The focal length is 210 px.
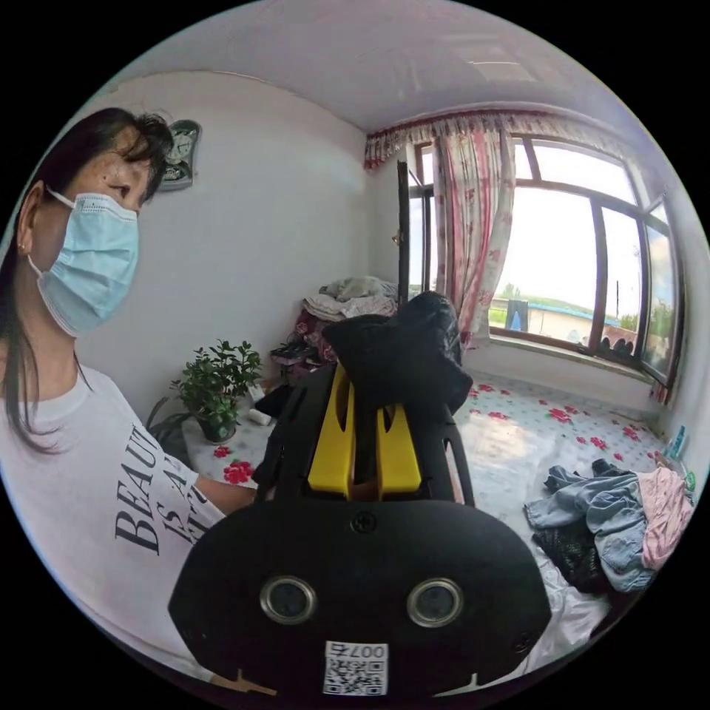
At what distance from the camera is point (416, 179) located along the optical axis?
6.473 ft

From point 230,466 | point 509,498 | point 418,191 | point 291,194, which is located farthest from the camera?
point 418,191

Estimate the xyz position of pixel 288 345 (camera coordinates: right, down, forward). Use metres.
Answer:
(-0.683, -0.173, 2.001)

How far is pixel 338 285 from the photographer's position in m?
2.11

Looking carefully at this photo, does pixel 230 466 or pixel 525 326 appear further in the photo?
pixel 525 326

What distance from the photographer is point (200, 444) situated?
123.1cm

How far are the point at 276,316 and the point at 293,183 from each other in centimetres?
132.3

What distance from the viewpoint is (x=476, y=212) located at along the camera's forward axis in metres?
1.67

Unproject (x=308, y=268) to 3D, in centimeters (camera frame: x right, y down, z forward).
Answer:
(-48.5, -94.3, 192.4)

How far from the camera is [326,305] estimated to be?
1876 mm

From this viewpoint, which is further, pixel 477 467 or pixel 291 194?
pixel 291 194

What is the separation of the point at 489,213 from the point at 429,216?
785mm

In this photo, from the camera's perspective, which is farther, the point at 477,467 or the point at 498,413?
the point at 498,413

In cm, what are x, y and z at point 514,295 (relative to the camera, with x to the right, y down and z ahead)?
(183.2, -77.3, 192.3)

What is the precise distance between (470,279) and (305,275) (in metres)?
1.74

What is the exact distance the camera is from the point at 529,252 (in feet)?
5.35

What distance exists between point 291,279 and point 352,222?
1.04m

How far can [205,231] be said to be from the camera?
1148 mm

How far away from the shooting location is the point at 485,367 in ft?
7.07

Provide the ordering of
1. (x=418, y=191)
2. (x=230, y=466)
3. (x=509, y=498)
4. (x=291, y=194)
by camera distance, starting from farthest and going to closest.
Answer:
(x=418, y=191) > (x=291, y=194) > (x=230, y=466) > (x=509, y=498)

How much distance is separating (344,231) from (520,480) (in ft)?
8.91

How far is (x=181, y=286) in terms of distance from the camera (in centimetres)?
116.2

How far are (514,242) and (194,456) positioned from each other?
357.8 cm
